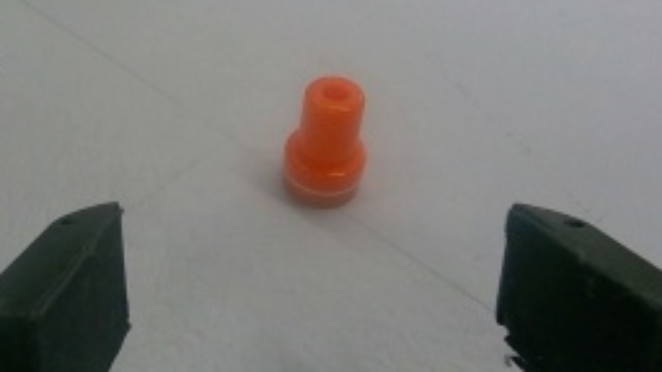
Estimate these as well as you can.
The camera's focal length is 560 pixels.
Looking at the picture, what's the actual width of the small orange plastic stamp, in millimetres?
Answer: 24
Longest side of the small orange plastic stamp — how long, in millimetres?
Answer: 41
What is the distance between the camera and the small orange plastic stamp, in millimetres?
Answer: 167
